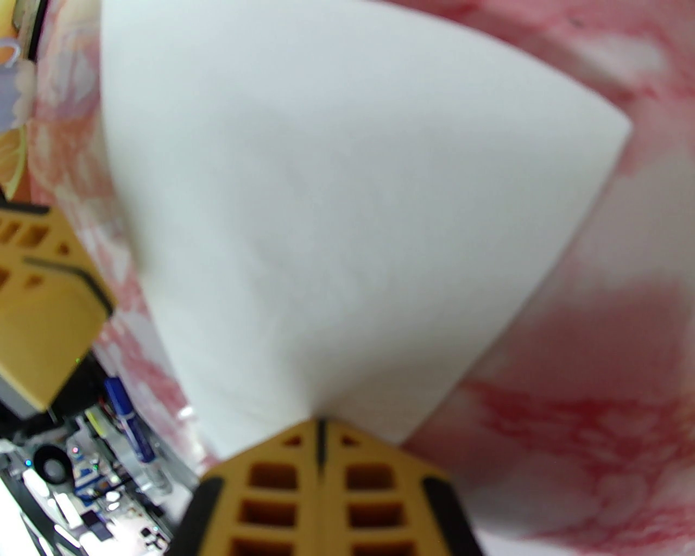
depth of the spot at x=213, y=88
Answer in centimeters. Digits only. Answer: 8.0
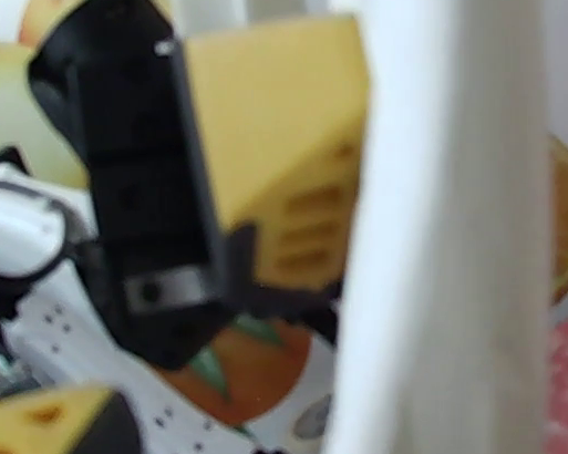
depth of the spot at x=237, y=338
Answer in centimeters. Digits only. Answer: 80.9
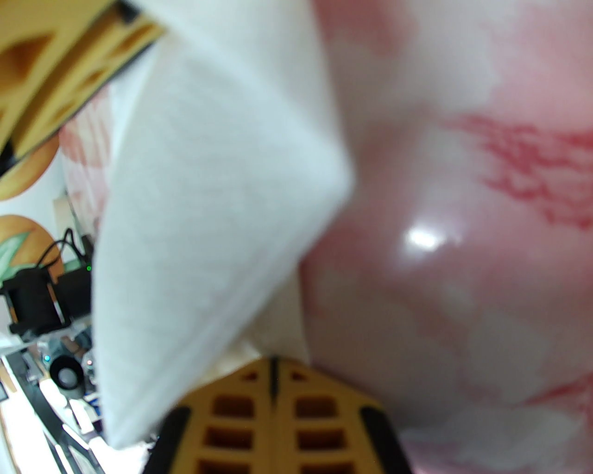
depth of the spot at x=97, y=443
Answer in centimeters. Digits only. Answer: 253.0
